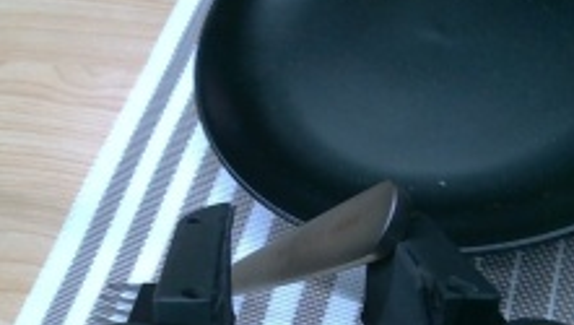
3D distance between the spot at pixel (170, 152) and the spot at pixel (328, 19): 3.9 in
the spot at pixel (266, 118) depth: 9.8 in
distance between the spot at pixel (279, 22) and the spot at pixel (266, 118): 2.2 in
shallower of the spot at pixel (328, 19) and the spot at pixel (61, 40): The spot at pixel (328, 19)
